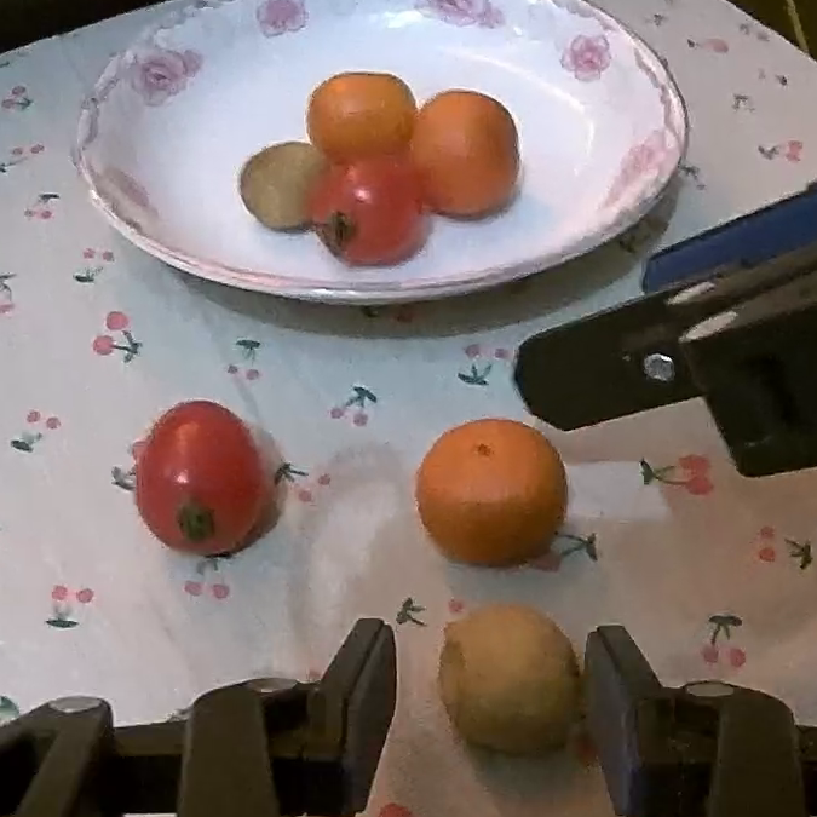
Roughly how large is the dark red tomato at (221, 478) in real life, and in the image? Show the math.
Actual size ≈ 2.6 cm
Endpoints: (134, 478), (270, 478)
Size in the image = 270 - 134 = 136 px
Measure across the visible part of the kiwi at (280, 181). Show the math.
Actual size ≈ 2.2 cm
Endpoints: (265, 225), (294, 141)
Size in the image = √((294 - 265)² + (225 - 141)²) = 89 px
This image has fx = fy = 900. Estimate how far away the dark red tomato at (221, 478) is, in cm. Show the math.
Distance from the camera = focal length · actual size / size in the image = 900 · 2.6 / 136 = 17.2 cm
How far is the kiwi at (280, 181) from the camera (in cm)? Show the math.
Distance from the camera = focal length · actual size / size in the image = 900 · 2.2 / 89 = 22.2 cm
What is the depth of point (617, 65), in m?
0.247
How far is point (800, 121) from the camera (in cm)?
27.9
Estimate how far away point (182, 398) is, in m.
0.193
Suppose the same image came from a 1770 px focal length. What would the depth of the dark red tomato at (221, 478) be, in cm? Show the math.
Distance from the camera = focal length · actual size / size in the image = 1770 · 2.6 / 136 = 33.8 cm
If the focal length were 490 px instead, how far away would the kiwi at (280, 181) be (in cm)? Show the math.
Distance from the camera = focal length · actual size / size in the image = 490 · 2.2 / 89 = 12.1 cm
